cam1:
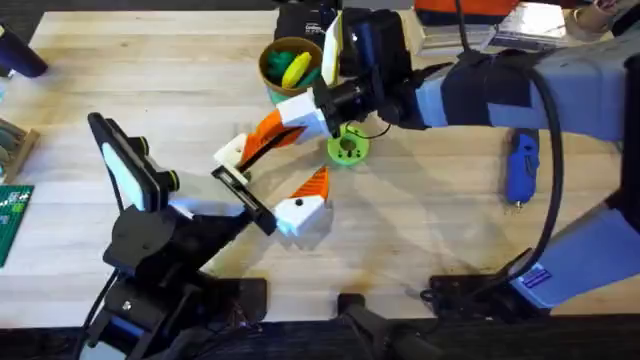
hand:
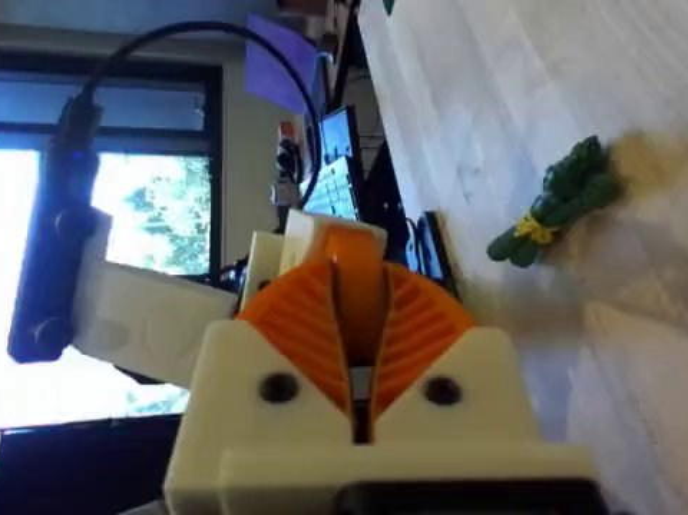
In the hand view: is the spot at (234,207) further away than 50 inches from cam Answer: yes
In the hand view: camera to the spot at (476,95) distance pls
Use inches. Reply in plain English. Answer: Depth: 16.5 inches.
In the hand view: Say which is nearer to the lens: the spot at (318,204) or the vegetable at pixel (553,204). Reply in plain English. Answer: I'd say the vegetable at pixel (553,204).
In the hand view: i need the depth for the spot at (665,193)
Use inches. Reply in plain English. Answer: Roughly 9.2 inches from the viewpoint.
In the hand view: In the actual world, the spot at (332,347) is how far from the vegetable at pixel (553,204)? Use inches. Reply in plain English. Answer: That's roughly 7.4 inches.
